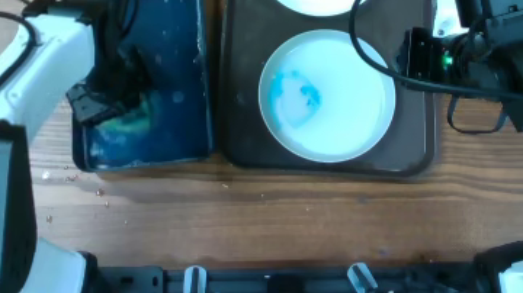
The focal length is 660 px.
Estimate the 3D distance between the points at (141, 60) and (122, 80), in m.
0.051
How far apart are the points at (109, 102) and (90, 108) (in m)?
0.025
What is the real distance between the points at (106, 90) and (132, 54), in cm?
7.7
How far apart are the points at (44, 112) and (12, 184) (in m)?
0.109
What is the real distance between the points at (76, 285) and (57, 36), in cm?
26.1
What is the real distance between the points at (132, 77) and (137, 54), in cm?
3.1
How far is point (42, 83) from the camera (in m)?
0.535
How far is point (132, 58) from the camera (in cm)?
81.6
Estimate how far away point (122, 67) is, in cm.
76.5
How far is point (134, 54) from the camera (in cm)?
81.8
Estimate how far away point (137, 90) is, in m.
0.799
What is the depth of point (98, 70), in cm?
70.7
